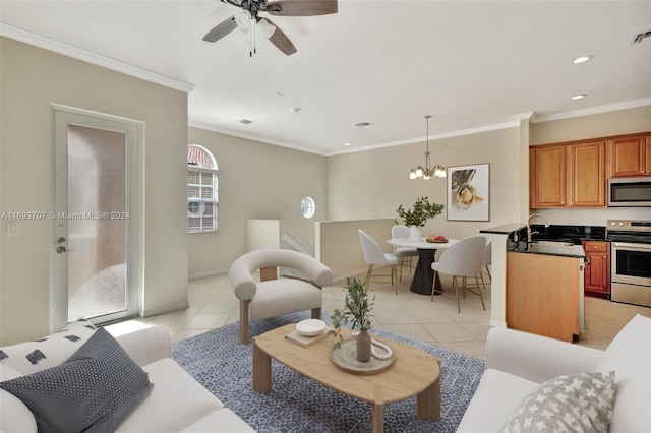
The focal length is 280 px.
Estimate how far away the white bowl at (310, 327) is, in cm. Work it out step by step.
Edges: (295, 327), (326, 327)
Real span ~ 22.8 cm
Span in the image = 326 - 295 = 31 px
Depth = focal length * real span / span in the image = 280 * 22.8 / 31 = 205.9 cm
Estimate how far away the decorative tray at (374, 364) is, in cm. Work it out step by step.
Edges: (330, 351), (394, 361)
Real span ~ 38.2 cm
Span in the image = sqrt((394 - 330)**2 + (361 - 351)**2) = 65 px
Depth = focal length * real span / span in the image = 280 * 38.2 / 65 = 164.6 cm
